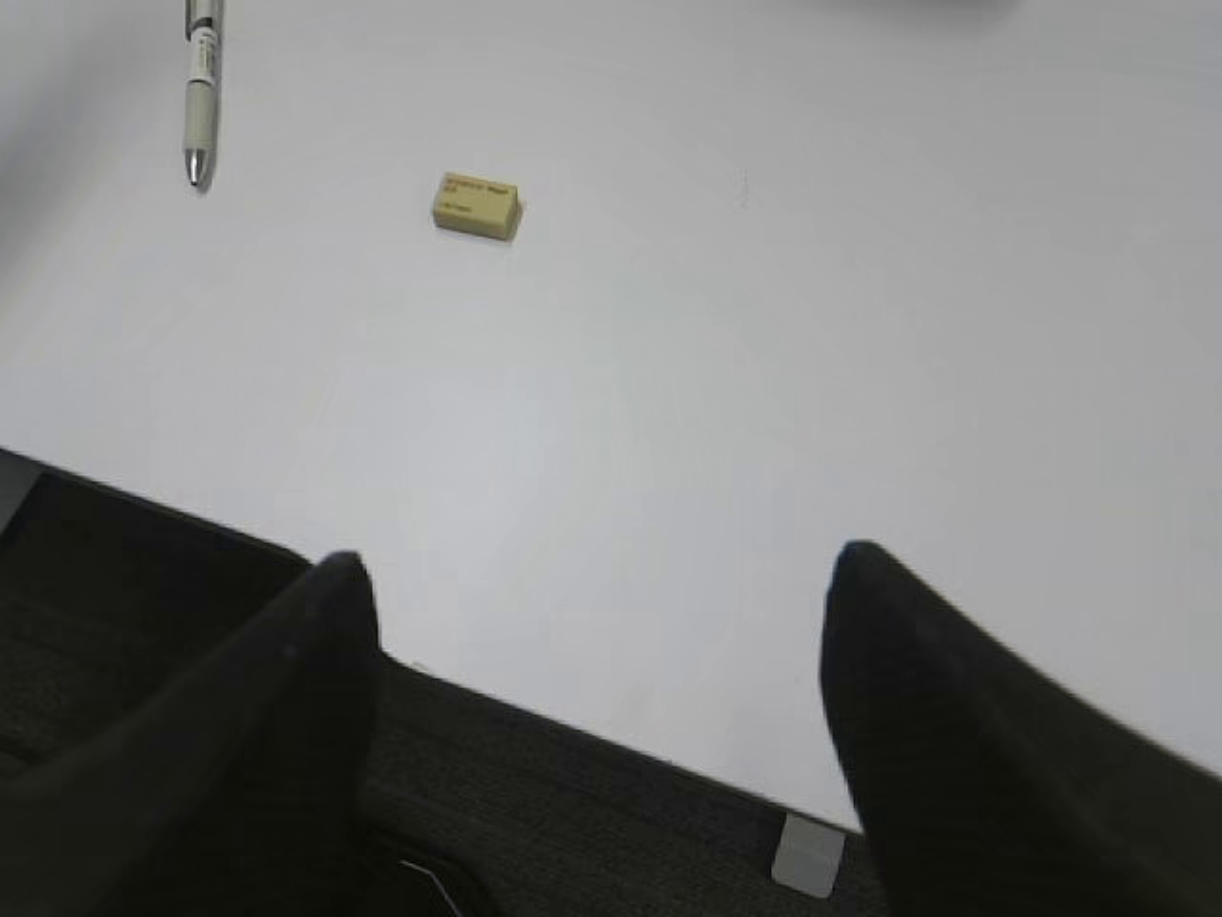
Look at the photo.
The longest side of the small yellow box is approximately 35 millimetres.
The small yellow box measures 23 millimetres across.
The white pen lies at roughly 418 millimetres from the camera.
